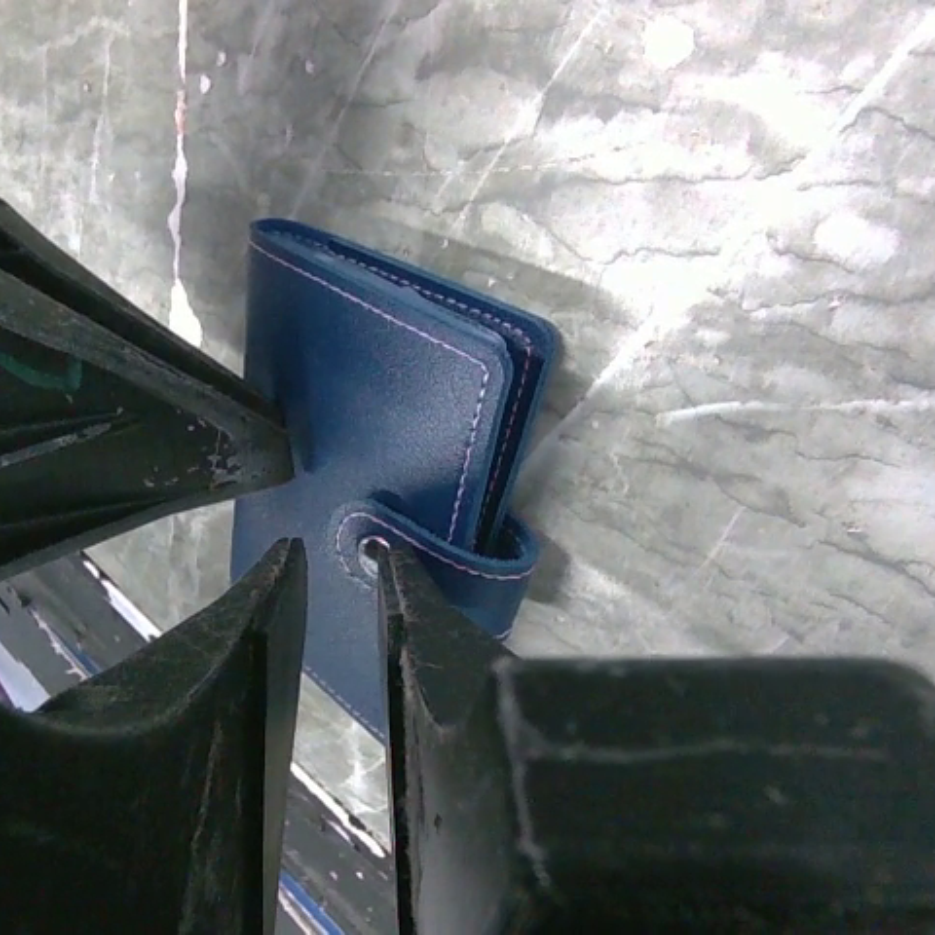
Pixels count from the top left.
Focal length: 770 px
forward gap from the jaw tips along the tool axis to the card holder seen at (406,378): 1.8 centimeters.
